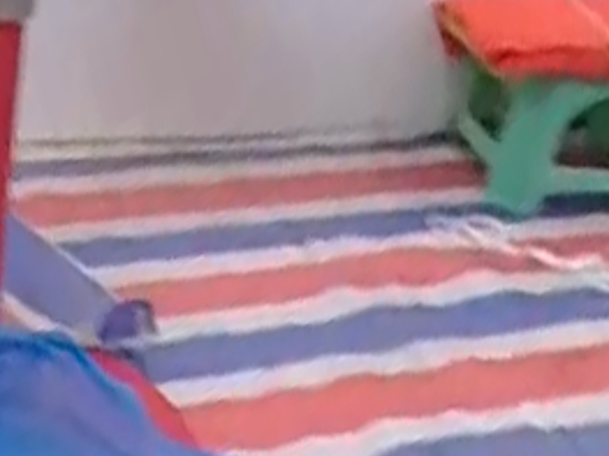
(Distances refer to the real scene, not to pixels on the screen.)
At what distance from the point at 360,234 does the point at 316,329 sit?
281 millimetres

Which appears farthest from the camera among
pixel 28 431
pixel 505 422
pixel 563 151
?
pixel 563 151

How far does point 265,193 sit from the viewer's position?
186.0cm

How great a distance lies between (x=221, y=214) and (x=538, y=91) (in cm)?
43.1

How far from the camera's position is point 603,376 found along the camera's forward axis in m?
1.632

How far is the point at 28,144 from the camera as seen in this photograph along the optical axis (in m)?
1.707

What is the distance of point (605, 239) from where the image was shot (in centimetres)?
182.5

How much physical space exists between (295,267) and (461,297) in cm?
20.5

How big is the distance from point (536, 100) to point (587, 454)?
572mm

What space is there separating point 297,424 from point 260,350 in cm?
9.7

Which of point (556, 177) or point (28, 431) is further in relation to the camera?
point (556, 177)

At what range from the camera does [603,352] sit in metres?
1.655

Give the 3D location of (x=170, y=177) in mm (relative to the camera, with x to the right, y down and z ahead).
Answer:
(-175, -67, 1829)

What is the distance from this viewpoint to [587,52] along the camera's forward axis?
1.841 metres

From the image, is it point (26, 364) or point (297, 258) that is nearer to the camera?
point (26, 364)

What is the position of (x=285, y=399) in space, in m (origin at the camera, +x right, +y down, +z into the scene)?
(-0.019, 0.177, 1.460)

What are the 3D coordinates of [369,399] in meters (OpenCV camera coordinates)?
(0.068, 0.181, 1.499)

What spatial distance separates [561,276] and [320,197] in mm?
335

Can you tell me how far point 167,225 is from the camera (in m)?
1.744

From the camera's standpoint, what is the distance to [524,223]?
183.1 centimetres

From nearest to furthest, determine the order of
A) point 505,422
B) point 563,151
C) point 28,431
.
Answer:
point 28,431, point 505,422, point 563,151

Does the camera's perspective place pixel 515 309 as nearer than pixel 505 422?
No

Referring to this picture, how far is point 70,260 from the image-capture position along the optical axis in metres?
1.590
